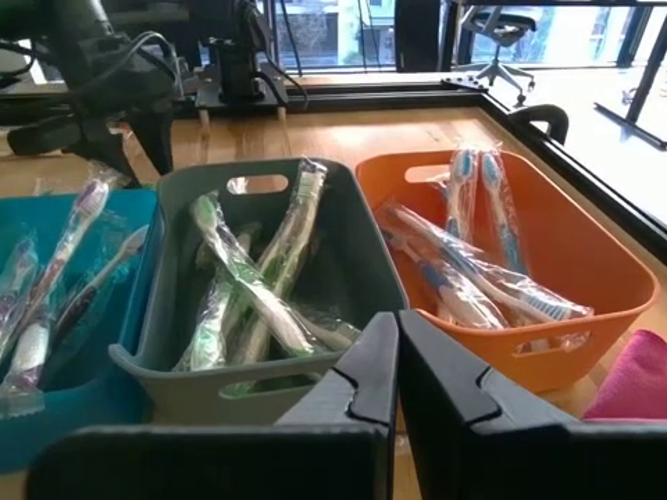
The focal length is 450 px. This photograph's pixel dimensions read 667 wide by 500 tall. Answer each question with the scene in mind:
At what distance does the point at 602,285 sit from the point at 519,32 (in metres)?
3.52

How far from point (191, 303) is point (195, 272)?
0.03 meters

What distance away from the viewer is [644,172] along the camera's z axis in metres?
2.39

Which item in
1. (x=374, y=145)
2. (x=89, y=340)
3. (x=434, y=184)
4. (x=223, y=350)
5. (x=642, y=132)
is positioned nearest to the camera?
(x=223, y=350)

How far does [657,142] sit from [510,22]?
1.32m

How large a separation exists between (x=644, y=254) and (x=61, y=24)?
53.5 cm

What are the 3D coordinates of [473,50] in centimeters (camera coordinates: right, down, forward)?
(109.8, -156.6, 343.6)

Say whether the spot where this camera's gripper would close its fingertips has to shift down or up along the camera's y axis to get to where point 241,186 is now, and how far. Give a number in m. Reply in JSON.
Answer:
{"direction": "up", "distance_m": 0.071}

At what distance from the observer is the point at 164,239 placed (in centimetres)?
32.4

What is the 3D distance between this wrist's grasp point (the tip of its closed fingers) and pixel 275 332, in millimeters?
134

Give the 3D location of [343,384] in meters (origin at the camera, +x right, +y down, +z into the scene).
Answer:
(0.002, 0.020, 0.068)

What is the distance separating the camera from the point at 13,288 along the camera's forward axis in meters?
0.28

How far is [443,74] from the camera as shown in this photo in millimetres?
799

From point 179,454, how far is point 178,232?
34.1 centimetres

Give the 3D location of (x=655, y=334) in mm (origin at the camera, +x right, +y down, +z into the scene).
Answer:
(218, 57, 289)

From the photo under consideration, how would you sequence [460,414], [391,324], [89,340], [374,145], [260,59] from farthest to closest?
1. [260,59]
2. [374,145]
3. [89,340]
4. [391,324]
5. [460,414]

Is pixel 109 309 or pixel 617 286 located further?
pixel 109 309

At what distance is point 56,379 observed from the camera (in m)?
0.29

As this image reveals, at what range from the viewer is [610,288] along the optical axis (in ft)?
0.88

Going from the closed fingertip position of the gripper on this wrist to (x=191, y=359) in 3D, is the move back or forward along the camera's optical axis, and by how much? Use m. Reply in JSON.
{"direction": "forward", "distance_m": 0.123}

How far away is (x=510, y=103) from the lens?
66.3 centimetres

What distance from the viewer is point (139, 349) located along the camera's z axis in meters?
0.23

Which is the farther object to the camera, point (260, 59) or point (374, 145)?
point (260, 59)

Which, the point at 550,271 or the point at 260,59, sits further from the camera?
the point at 260,59

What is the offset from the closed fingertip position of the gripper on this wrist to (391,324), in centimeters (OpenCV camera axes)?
(-0.5, -0.3, -1.4)

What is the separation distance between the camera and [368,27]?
11.128 feet

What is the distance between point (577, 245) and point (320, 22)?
11.612 ft
